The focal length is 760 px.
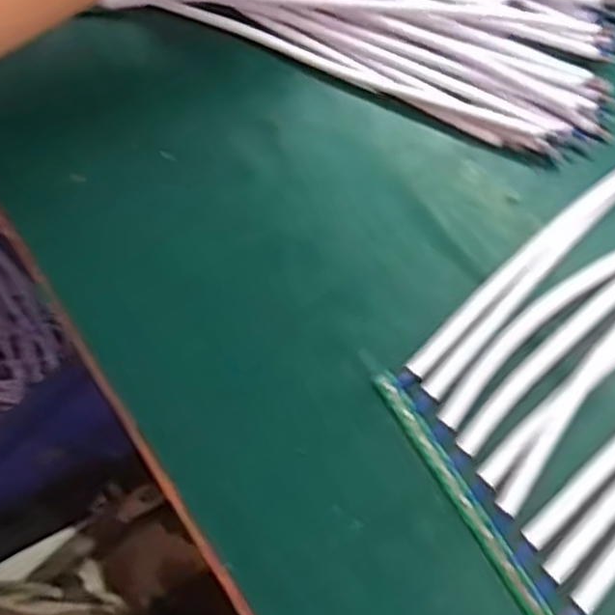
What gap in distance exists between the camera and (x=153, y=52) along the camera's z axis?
423 mm

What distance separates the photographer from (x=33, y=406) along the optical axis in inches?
32.72

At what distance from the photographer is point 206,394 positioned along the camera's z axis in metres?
0.348

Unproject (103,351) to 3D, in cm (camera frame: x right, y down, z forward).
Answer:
(-8.6, 1.5, 36.3)

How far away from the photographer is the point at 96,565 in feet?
1.528

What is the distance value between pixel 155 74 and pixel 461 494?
268mm

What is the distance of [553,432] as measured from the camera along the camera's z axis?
0.303m

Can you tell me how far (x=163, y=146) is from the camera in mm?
395

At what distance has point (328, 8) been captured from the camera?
38.0cm

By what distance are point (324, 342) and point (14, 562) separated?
9.25 inches

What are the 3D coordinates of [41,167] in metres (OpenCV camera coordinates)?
(-0.135, -0.075, 0.415)

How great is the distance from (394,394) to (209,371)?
8.2 cm

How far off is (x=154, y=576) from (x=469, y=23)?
1.080 ft

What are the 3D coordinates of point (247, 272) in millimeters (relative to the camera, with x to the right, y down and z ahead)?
(-26, -18, 360)

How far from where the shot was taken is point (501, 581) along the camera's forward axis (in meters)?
0.295

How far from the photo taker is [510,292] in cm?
32.4

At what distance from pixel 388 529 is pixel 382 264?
108mm
